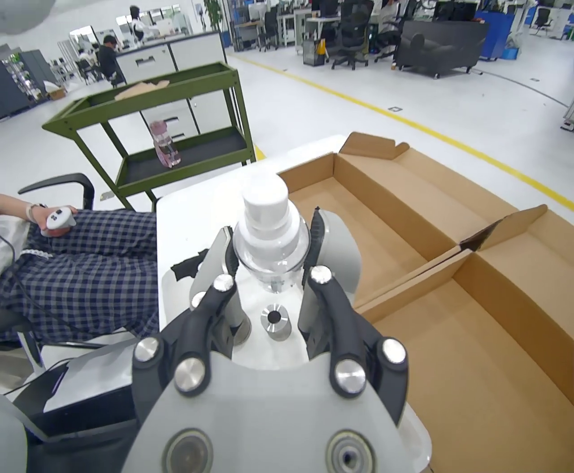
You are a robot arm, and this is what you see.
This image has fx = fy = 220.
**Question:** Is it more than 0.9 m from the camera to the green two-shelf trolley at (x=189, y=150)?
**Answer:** yes

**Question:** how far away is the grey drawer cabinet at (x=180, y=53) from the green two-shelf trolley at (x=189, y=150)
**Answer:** It comes to 0.79 m.

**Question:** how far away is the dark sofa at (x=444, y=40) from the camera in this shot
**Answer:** That's 2.05 m.

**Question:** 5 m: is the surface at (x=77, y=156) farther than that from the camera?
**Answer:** no

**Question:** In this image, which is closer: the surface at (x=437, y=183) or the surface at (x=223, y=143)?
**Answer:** Closer: the surface at (x=437, y=183)

